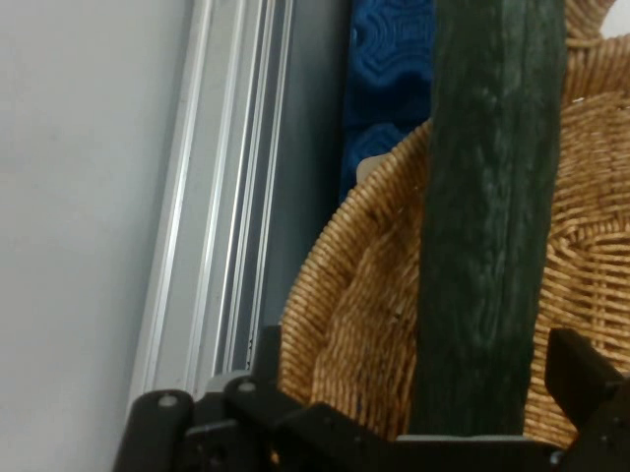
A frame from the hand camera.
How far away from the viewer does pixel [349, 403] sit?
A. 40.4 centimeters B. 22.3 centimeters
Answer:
B
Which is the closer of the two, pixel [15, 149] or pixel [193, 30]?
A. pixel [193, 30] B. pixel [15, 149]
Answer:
B
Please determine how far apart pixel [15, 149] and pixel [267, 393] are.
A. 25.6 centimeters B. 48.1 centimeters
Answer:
A
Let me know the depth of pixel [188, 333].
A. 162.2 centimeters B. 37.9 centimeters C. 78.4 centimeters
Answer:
B
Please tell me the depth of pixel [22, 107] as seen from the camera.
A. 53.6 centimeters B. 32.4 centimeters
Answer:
B
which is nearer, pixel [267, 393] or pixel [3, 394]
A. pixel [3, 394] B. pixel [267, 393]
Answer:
B
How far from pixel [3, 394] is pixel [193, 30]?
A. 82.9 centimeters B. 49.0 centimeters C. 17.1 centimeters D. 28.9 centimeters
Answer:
D
